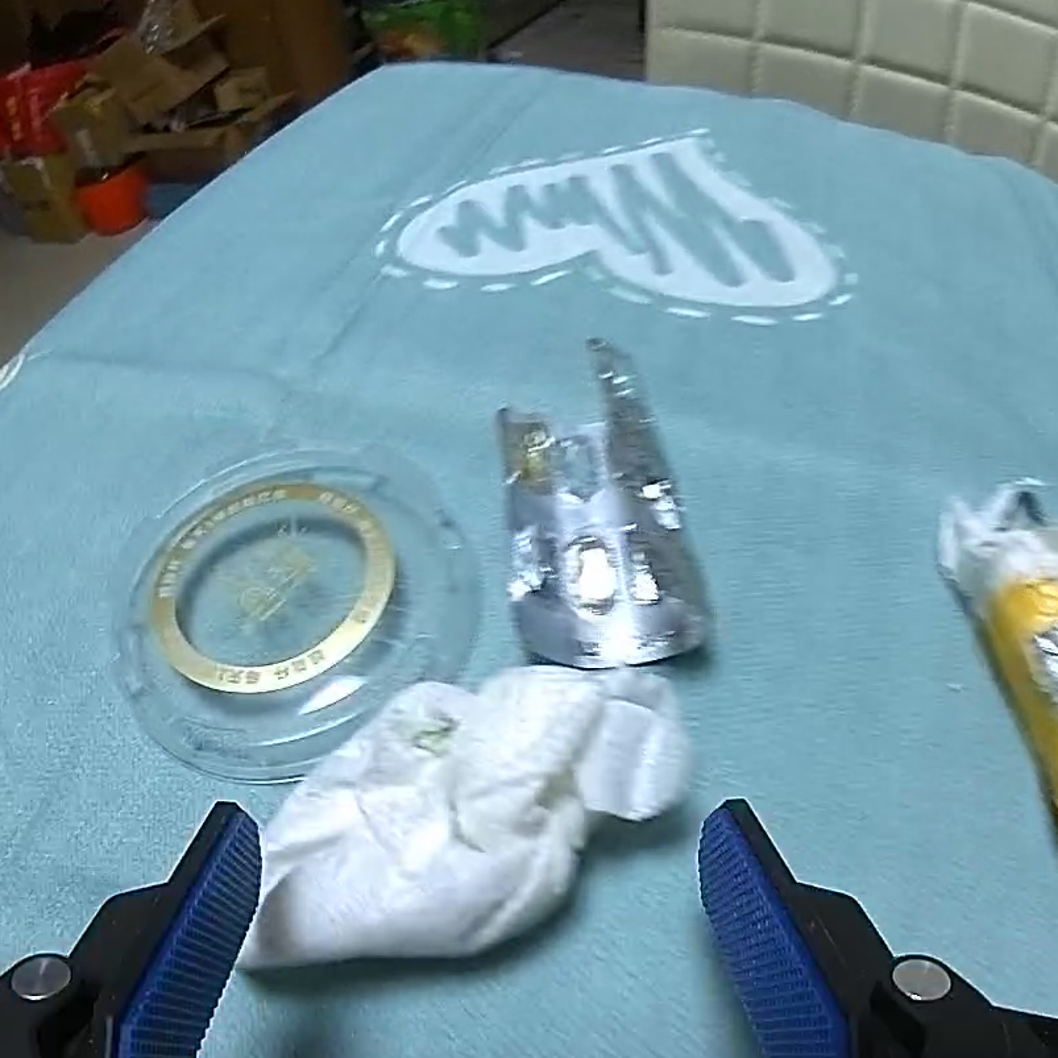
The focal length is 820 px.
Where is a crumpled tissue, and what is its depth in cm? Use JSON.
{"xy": [480, 833], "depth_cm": 12.5}
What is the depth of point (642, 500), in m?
0.169
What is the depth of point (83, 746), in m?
0.169
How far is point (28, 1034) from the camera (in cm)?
6.3
